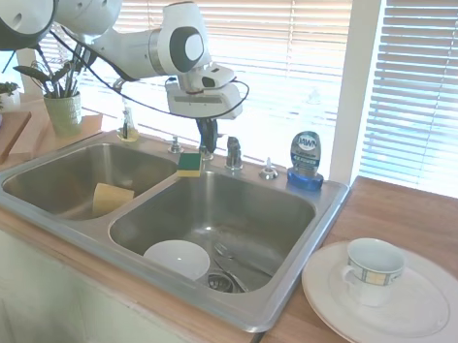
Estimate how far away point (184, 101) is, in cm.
89.4
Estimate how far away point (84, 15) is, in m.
0.52
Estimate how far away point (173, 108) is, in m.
0.93
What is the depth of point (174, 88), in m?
0.89
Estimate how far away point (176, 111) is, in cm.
92.9
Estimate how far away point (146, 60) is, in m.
0.73
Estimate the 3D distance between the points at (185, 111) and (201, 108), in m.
0.05
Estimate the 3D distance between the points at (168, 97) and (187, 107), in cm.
6.0
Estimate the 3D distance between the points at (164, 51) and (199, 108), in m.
0.20
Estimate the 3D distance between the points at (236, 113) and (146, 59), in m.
0.22
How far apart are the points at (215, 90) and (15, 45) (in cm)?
47.9
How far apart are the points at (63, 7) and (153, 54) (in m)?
0.24
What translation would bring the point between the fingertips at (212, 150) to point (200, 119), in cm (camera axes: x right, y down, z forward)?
-3.2, -7.2, -4.0
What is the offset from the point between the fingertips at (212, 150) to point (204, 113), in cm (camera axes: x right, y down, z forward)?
-2.4, -8.2, -6.8
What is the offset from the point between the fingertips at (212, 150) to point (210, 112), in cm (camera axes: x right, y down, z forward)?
-1.1, -8.2, -8.1
